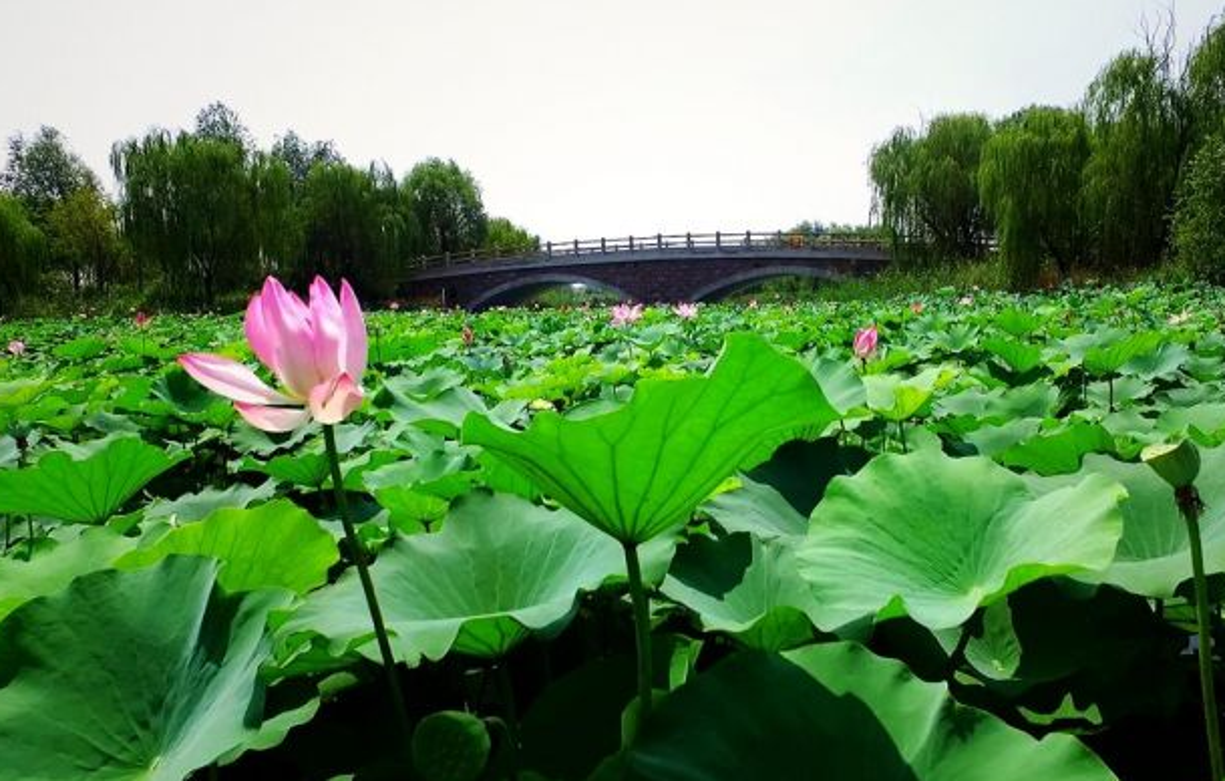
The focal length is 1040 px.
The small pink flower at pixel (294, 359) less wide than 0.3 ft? Nope
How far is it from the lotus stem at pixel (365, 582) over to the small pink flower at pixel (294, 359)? Approx. 0.9 ft
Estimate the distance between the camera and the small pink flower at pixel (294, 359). Approx. 4.1 ft
